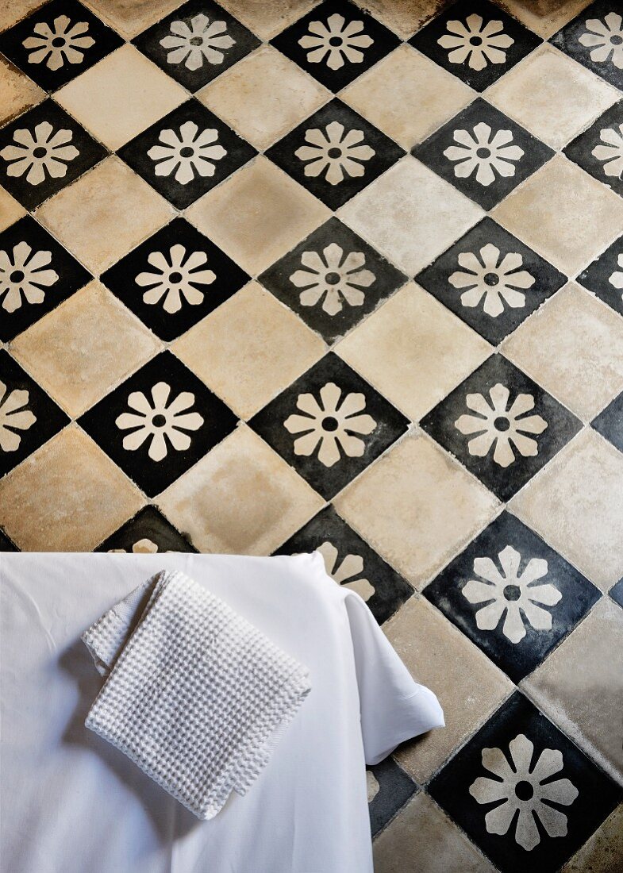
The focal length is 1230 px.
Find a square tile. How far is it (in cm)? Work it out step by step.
Location: (511, 596)
Edges: (454, 559), (569, 631)
Size in pixels = √((569 - 454)² + (631 - 559)²) = 136 px
Real size ≈ 19.7 cm
Depth = focal length · real size / size in pixels = 1230 · 19.7 / 136 = 178.2 cm
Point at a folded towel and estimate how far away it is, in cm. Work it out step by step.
Location: (190, 690)
Edges: (129, 594), (251, 783)
Size in pixels = √((251 - 129)² + (783 - 594)²) = 225 px
Real size ≈ 23.6 cm
Depth = focal length · real size / size in pixels = 1230 · 23.6 / 225 = 129.0 cm
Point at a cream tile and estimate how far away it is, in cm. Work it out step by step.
Location: (446, 679)
Edges: (423, 599), (453, 751)
Size in pixels = √((453 - 423)² + (751 - 599)²) = 155 px
Real size ≈ 21.9 cm
Depth = focal length · real size / size in pixels = 1230 · 21.9 / 155 = 173.8 cm
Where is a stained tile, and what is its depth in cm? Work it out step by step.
Location: (158, 424)
Edges: (98, 444), (221, 401)
Size in pixels = √((221 - 98)² + (444 - 401)²) = 130 px
Real size ≈ 20.1 cm
Depth = focal length · real size / size in pixels = 1230 · 20.1 / 130 = 190.2 cm
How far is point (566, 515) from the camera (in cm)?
182.9
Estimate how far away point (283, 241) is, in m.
2.028
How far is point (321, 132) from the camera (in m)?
2.114
